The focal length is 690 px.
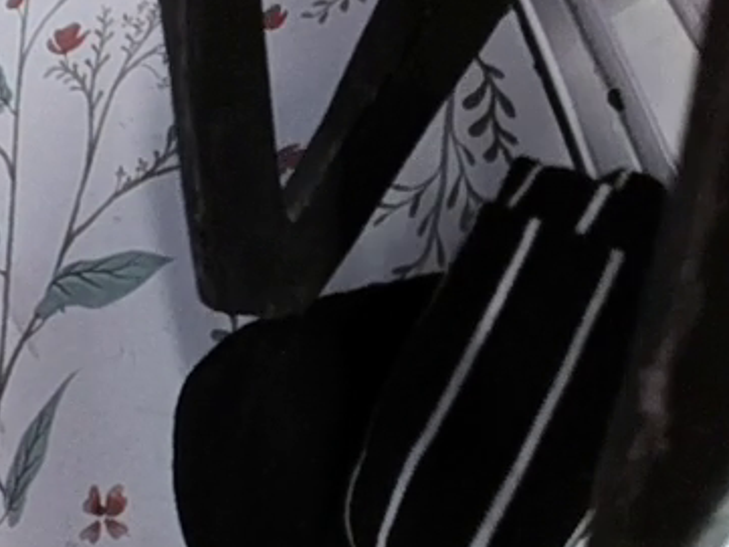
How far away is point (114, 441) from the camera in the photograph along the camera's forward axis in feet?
0.392

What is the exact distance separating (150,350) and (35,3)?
11.6cm

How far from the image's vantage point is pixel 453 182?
13.7cm

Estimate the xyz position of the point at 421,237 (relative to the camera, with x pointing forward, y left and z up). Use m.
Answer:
(0.132, -0.011, 0.007)

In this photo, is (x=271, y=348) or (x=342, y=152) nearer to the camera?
(x=342, y=152)

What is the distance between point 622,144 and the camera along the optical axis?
0.138 metres

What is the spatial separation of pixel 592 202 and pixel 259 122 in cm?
5.6

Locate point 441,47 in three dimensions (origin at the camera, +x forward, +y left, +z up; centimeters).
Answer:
(10.4, -1.2, 3.6)

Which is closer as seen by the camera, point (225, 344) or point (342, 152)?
point (342, 152)

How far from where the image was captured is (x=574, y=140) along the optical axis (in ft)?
0.457

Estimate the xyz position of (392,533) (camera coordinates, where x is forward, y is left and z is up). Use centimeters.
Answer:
(8.5, -0.3, -3.4)

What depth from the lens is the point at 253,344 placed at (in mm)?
122

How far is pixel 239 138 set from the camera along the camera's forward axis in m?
0.086

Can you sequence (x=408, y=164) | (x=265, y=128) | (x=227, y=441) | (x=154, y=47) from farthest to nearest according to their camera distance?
(x=154, y=47)
(x=408, y=164)
(x=227, y=441)
(x=265, y=128)

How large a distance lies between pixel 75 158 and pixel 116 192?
0.052ft

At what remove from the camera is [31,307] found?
13.2cm

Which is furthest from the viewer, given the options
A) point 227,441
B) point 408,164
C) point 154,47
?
point 154,47

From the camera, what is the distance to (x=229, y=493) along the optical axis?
111mm

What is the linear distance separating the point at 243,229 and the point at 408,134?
0.031 metres

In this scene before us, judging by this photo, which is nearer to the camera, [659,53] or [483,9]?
[483,9]

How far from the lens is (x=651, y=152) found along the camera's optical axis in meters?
0.136

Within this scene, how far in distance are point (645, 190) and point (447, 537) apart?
6.6cm

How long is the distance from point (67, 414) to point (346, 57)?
0.097 metres
